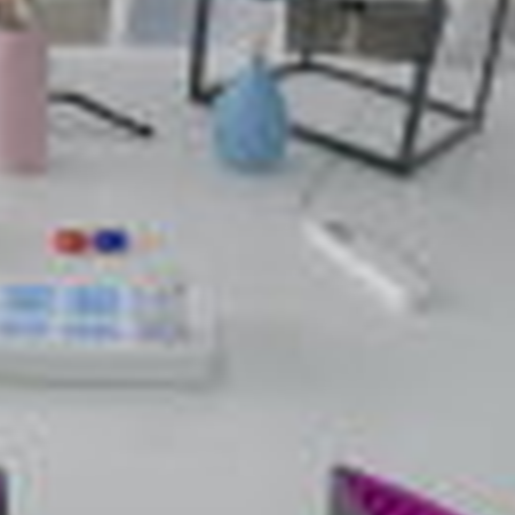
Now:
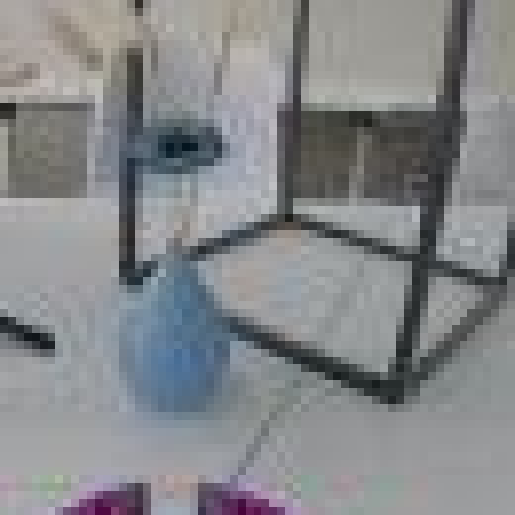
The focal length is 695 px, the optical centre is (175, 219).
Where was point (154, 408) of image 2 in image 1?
[237, 169]
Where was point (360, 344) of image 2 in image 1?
[376, 139]
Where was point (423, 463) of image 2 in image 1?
[425, 209]
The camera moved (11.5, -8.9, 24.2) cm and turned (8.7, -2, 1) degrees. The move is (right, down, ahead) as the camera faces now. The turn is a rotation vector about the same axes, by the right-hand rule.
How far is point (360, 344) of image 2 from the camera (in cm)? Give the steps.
Same point in image 1: (376, 139)
Lens distortion: too large to triangulate
Estimated depth ≈ 65.7 cm
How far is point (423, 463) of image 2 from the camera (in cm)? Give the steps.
Same point in image 1: (425, 209)
Lens distortion: too large to triangulate
Estimated depth ≈ 47.7 cm
